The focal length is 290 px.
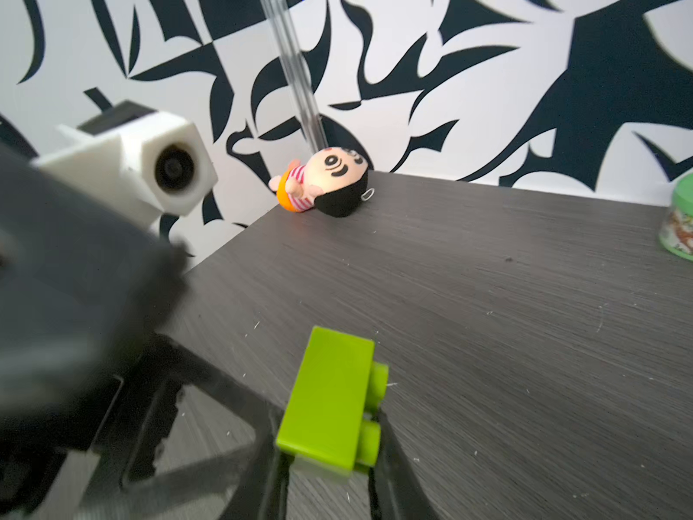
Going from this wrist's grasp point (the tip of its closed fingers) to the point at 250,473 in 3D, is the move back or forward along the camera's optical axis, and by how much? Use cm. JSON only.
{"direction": "back", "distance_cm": 2.4}

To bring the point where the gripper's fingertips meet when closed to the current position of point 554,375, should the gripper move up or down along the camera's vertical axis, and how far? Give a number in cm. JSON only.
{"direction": "down", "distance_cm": 3.4}

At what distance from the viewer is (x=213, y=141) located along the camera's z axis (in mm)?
575

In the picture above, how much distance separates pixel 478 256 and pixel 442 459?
0.216 metres

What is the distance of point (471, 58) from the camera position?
41.1 cm

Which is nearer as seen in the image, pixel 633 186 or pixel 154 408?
pixel 154 408

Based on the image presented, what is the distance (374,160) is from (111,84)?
0.479m

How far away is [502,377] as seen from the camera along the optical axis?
24.5 cm

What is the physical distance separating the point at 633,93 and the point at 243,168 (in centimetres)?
61.6

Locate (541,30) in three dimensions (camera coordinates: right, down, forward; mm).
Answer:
(226, -248, 348)

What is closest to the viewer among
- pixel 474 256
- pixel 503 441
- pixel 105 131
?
pixel 105 131

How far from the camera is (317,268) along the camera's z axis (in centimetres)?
43.0

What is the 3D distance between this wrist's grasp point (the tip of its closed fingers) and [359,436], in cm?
2.5

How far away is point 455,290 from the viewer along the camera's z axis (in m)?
0.325

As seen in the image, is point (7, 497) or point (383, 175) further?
point (383, 175)

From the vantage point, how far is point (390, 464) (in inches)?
2.90

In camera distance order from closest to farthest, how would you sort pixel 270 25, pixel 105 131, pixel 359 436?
pixel 359 436, pixel 105 131, pixel 270 25

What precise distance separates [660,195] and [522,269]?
0.195 metres

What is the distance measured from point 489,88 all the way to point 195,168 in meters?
0.434

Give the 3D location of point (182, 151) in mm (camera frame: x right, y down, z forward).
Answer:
(-67, -42, 117)

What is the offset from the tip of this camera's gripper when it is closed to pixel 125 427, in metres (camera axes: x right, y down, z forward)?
(-0.080, 0.007, 0.011)

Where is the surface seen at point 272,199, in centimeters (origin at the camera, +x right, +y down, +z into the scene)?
(-18.0, -13.6, 69.8)

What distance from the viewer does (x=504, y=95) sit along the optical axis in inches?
16.04

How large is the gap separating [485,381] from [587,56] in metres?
0.351

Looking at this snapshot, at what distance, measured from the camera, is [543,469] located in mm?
195

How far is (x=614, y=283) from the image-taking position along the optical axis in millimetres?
279

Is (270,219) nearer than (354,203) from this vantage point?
No
